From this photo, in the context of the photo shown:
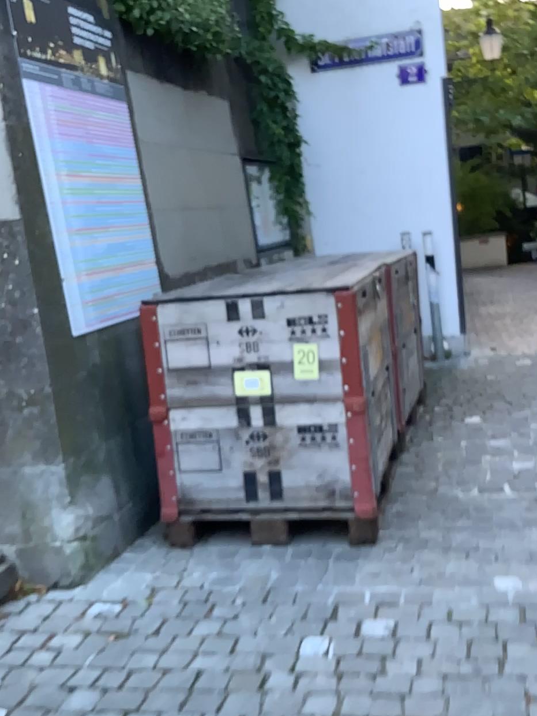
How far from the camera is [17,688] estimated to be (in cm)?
259

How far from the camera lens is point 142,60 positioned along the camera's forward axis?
458cm

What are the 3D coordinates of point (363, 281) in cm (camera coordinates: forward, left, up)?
(351, -36, 29)

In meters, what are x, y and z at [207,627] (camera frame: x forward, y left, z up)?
(2.84, 0.18, -0.82)

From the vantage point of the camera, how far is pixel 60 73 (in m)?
3.56

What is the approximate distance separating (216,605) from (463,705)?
96 centimetres

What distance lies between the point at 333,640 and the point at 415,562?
62 cm

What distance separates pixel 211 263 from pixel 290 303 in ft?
5.29

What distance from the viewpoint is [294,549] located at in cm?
343

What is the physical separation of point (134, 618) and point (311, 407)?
96cm

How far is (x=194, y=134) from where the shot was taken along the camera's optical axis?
4889 millimetres

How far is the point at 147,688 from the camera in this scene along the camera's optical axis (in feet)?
8.25

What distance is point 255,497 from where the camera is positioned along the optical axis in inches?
136

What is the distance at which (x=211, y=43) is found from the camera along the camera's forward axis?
4.94m

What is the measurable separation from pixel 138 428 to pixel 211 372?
1.45 ft

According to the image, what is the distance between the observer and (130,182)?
13.1 ft

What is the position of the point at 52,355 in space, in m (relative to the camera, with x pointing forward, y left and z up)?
(3.28, 0.76, 0.01)
